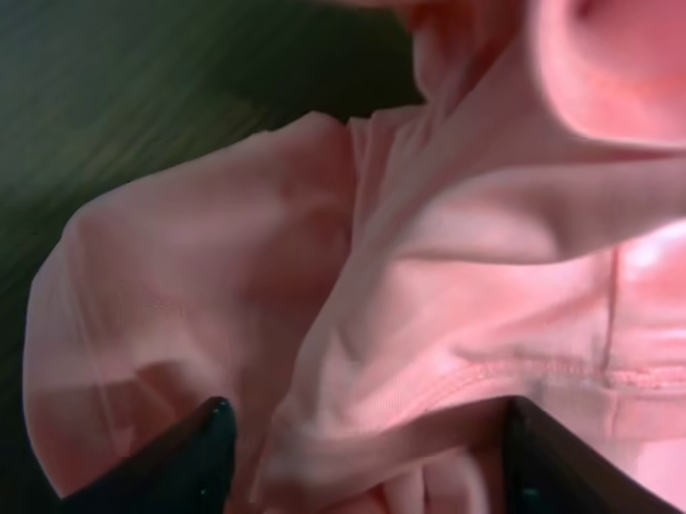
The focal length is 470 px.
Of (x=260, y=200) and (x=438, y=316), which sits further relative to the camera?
(x=260, y=200)

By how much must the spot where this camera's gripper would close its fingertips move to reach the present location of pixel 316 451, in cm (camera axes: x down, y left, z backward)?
(0.8, 0.9, -0.5)

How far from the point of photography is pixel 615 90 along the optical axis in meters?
0.079

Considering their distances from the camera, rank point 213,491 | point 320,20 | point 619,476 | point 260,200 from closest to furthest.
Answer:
point 619,476 → point 213,491 → point 260,200 → point 320,20

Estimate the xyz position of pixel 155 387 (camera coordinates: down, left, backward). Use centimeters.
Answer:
(3.4, 4.9, -12.2)

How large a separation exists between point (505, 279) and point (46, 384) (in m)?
0.113

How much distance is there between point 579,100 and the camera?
79mm

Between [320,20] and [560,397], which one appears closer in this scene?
[560,397]

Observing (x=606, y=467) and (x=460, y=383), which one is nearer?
(x=606, y=467)

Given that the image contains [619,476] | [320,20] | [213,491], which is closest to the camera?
[619,476]

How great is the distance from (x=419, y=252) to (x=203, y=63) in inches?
5.56

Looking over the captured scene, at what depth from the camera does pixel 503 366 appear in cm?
9.9

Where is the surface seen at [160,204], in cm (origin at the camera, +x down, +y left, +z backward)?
(-1.6, 5.4, -14.0)

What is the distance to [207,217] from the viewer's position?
13.9cm

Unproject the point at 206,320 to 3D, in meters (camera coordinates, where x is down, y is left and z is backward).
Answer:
(0.018, 0.037, -0.130)

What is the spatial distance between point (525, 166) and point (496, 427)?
0.182 ft

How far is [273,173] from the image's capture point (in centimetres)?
14.4

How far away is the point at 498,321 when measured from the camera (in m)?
0.096

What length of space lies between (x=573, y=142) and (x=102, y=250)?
122 mm

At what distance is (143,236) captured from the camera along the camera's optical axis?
0.444 ft

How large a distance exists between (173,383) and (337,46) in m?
0.150

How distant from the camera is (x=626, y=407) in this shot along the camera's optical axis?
0.095 meters

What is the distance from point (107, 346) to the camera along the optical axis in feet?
0.404

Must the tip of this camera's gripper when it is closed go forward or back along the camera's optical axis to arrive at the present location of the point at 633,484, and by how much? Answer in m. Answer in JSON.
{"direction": "back", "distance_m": 0.036}

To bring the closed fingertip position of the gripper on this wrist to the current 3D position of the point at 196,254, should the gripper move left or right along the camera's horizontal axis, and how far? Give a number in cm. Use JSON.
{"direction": "left", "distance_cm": 4.5}

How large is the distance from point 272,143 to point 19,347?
0.092 meters

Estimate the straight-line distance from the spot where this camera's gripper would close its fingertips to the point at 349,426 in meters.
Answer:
0.004
